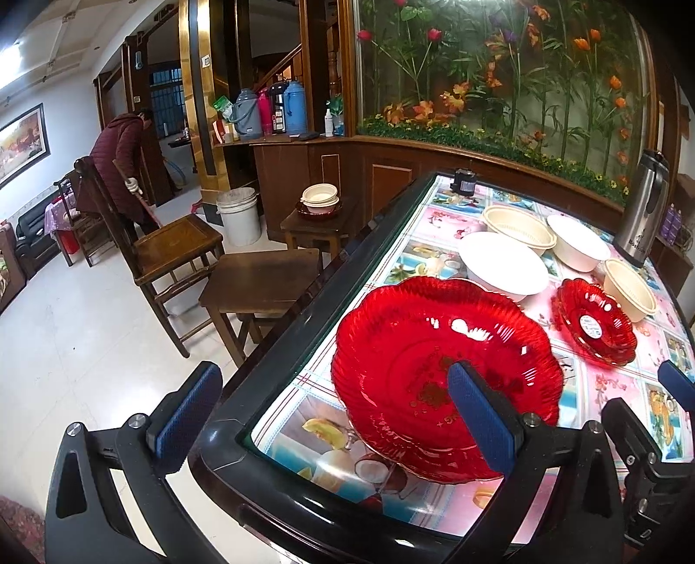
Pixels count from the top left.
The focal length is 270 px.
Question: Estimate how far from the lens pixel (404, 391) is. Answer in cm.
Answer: Roughly 21.3 centimetres

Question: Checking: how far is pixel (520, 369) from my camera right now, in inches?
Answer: Roughly 7.8 inches

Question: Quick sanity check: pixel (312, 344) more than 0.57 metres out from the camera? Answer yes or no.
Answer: No

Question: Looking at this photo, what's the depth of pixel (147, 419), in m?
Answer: Roughly 0.061 metres

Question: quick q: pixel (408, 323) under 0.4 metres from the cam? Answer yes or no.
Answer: Yes

